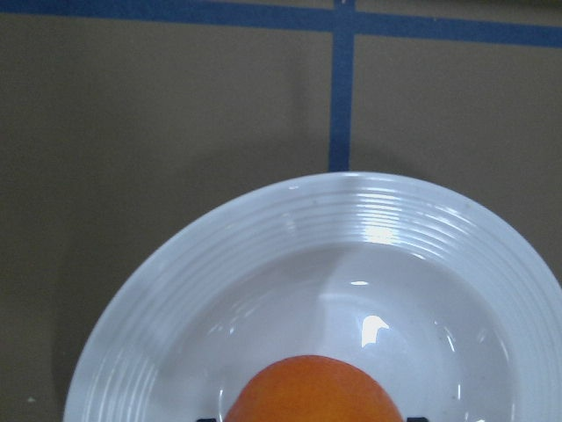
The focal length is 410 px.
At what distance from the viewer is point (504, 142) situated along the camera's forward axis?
190mm

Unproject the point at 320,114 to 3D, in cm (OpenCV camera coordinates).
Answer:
(1.7, -4.3, 17.9)

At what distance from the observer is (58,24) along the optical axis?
163mm

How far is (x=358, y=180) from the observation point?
155 millimetres

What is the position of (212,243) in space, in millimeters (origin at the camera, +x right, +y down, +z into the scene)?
(-26, 11, 154)

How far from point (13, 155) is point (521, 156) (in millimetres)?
221

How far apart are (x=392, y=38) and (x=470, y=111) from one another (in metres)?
0.049

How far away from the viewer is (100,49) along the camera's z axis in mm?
166

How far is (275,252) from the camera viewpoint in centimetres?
16.3

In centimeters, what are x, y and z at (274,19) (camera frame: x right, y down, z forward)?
(-0.3, -8.2, 17.3)

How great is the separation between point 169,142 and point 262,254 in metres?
0.062

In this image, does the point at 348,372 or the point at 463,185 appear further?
the point at 463,185

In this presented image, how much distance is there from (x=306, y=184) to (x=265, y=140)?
3.5 centimetres

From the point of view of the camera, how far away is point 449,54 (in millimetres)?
183

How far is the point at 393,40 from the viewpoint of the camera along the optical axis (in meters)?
0.179

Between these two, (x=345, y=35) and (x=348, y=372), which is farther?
(x=345, y=35)

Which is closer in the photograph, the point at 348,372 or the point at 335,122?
the point at 348,372

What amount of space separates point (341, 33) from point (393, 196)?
7.5cm

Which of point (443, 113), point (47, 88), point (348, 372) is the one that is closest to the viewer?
point (348, 372)

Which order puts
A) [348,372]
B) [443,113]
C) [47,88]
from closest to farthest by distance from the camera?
1. [348,372]
2. [47,88]
3. [443,113]

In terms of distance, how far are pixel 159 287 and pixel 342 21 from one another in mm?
134

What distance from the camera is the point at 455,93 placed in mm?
185

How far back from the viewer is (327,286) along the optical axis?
179 millimetres
